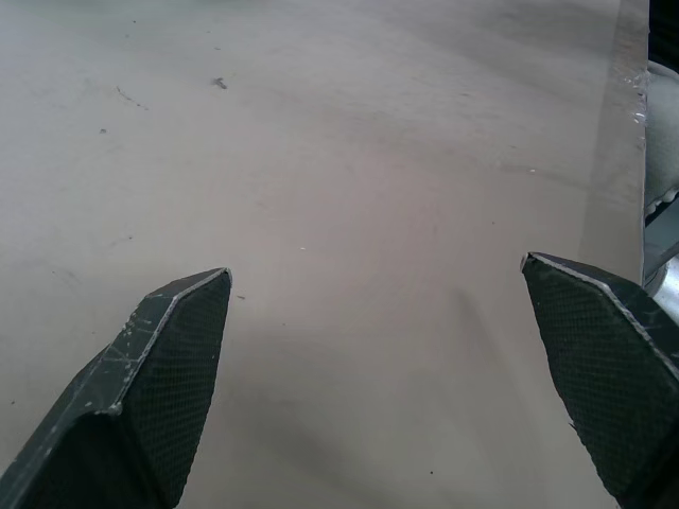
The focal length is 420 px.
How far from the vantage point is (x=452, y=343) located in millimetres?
115

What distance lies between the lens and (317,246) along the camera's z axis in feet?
0.438

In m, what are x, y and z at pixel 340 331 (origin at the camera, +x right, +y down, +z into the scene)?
(0.000, 0.021, 0.115)

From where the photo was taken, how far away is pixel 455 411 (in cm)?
10.4

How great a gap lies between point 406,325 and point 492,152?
9.5cm

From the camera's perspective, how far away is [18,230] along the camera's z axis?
12.5 centimetres

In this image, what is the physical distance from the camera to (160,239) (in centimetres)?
12.9

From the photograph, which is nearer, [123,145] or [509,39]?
[123,145]

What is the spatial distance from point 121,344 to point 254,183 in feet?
0.304

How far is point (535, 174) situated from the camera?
168 mm

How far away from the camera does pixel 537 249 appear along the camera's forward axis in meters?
0.142

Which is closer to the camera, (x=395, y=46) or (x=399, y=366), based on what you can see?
(x=399, y=366)

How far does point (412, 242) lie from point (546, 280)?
5.4cm

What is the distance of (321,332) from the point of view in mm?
114

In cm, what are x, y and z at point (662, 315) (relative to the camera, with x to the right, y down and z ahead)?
(5.0, 0.9, 6.4)

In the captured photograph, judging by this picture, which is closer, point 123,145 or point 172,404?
point 172,404

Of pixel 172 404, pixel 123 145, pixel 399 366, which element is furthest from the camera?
pixel 123 145

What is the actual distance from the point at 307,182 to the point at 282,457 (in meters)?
0.094

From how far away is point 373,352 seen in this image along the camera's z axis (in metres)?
0.112

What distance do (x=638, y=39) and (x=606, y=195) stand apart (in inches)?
6.64

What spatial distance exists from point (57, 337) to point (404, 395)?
9.0 centimetres

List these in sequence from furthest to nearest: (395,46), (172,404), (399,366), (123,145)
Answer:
(395,46), (123,145), (399,366), (172,404)

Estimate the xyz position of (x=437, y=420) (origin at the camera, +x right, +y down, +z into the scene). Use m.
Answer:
(0.024, 0.041, 0.103)
